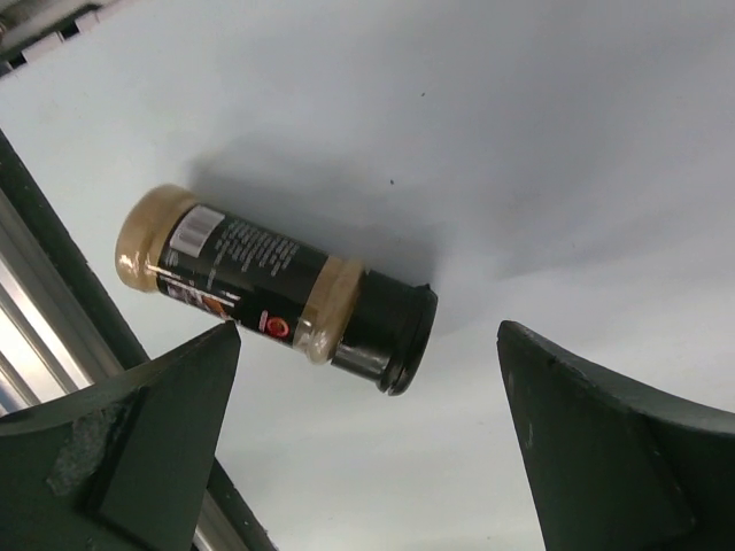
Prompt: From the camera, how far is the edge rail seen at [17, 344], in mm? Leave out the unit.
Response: 221

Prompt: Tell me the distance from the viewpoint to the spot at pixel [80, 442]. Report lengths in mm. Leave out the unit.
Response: 71

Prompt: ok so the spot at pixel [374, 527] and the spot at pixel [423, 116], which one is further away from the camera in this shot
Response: spot at pixel [374, 527]

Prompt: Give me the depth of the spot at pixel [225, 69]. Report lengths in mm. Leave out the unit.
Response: 155

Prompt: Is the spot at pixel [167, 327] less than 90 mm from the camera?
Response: No

